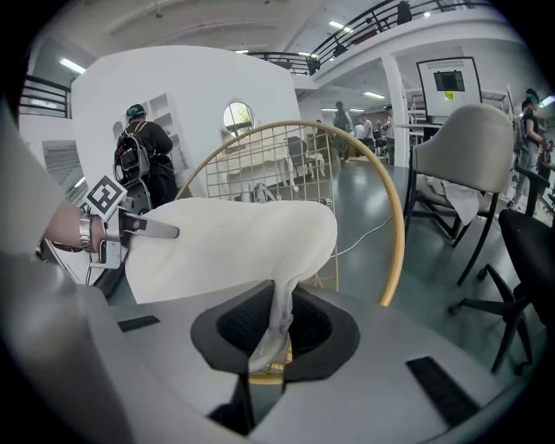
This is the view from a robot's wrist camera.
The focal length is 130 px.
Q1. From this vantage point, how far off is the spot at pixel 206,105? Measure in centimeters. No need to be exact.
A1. 132 cm.

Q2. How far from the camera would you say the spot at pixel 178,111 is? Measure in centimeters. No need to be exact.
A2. 119 cm.

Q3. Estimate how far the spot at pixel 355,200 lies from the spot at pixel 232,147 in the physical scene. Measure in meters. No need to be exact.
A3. 1.57 m.

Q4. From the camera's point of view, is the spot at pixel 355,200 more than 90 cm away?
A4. Yes.

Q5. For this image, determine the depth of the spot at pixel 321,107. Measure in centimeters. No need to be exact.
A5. 418 cm.

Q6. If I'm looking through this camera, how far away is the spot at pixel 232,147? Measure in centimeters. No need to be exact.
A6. 144 cm.

